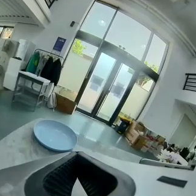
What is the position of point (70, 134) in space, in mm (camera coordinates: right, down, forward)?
(-153, 217, 488)

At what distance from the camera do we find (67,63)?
2822mm

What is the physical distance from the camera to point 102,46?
2941 mm

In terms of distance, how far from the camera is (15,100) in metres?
1.59

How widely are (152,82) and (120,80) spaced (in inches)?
52.85

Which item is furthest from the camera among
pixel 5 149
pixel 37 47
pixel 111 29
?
pixel 111 29

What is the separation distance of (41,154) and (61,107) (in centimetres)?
240.4

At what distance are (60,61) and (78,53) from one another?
812mm

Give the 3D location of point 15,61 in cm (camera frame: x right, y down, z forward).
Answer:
(-220.8, -113.2, 183.0)

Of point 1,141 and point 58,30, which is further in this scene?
point 58,30

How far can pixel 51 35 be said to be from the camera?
2287 mm

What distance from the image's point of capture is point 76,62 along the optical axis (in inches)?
113.62

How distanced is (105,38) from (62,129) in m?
3.31

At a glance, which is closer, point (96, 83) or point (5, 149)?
point (5, 149)

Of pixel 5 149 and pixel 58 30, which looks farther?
pixel 58 30

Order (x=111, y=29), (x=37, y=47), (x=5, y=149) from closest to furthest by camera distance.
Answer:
(x=5, y=149), (x=37, y=47), (x=111, y=29)

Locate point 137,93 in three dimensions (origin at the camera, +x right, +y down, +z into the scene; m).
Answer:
(1.459, -0.191, 3.428)

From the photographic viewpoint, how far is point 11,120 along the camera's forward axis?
102.6cm

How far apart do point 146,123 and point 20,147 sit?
372.1 centimetres

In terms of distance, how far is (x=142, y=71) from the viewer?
331.0cm

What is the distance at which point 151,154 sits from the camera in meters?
2.70

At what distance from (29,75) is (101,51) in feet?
7.71

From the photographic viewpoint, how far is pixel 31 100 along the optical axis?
185.0 cm
